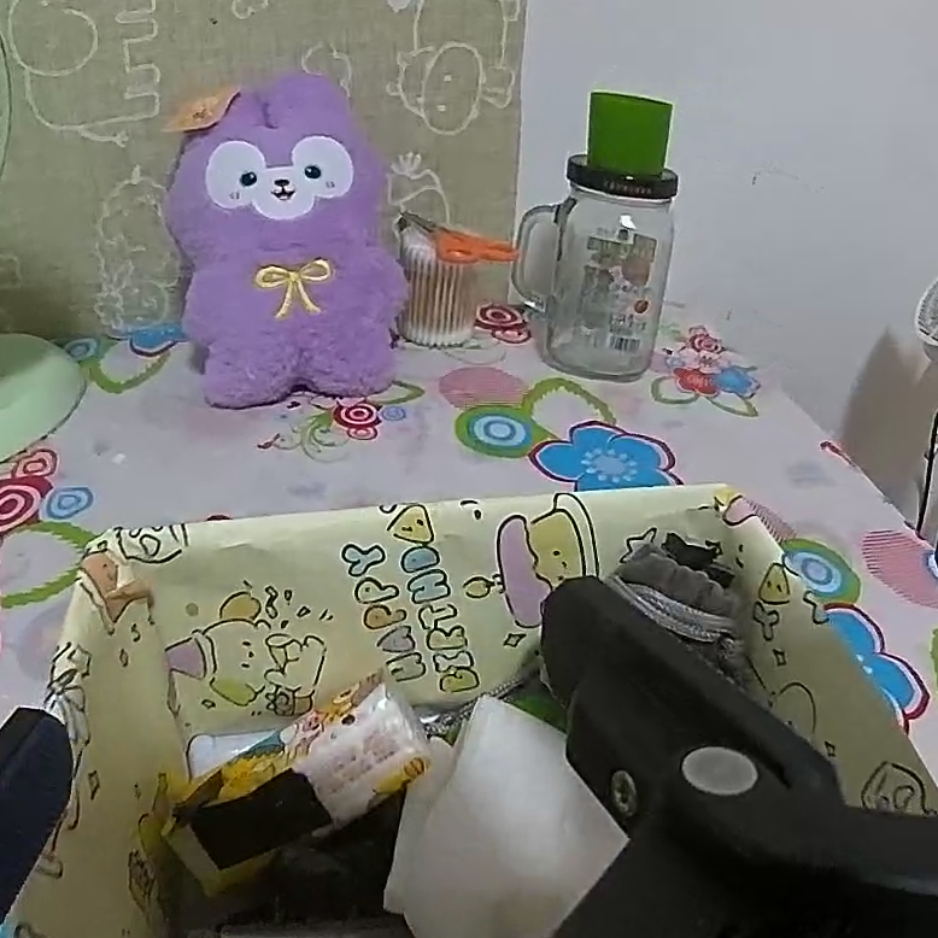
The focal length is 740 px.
### If the photo were rotated a quarter turn clockwise, would the purple plush end up nearer the bottom or top?
Options: bottom | top
top

### Would turning the camera right swing it toward or away from the purple plush?
Options: toward | away from
away from

